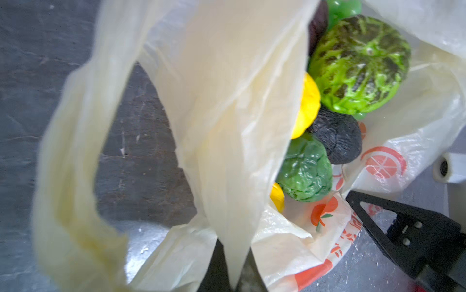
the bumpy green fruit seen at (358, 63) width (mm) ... 67
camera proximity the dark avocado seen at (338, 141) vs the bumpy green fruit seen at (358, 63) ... bumpy green fruit
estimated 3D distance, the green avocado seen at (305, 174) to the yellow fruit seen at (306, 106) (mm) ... 54
